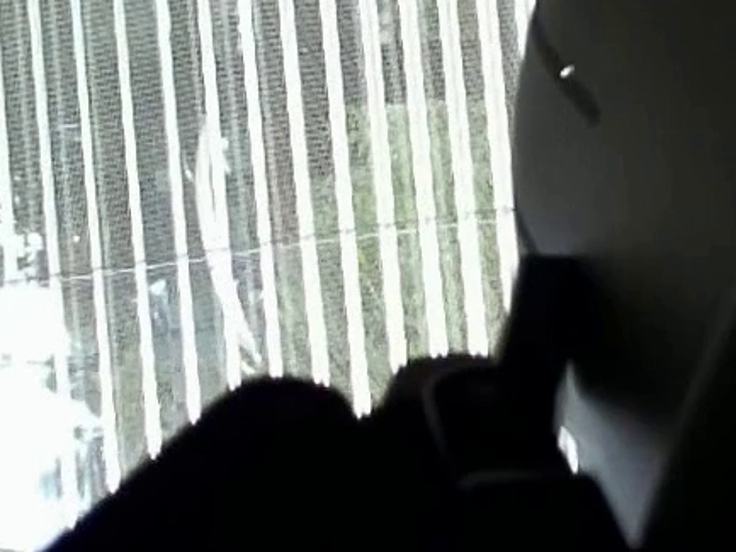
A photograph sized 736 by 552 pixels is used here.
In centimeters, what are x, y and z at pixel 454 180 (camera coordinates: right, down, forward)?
(5.4, -5.9, 76.9)

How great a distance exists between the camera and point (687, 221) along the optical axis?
10.6 centimetres

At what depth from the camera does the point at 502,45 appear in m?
0.761

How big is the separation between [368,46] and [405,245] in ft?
0.408

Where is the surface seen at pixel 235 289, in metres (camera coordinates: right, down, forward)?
(-0.080, 0.008, 0.758)

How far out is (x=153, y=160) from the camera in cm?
74.1

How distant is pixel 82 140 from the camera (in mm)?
733

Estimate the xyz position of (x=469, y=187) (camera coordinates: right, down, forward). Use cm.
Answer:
(6.3, -5.5, 77.1)

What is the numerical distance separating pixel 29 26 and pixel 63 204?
0.349 ft

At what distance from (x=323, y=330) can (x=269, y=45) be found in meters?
0.177

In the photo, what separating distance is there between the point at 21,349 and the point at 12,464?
6.8 cm

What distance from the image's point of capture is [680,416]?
0.100 metres

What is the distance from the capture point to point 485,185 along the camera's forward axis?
772 mm

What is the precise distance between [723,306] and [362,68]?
2.185 feet

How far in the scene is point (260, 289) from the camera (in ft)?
2.493

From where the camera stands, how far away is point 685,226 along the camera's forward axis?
106mm

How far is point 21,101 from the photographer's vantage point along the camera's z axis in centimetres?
72.4
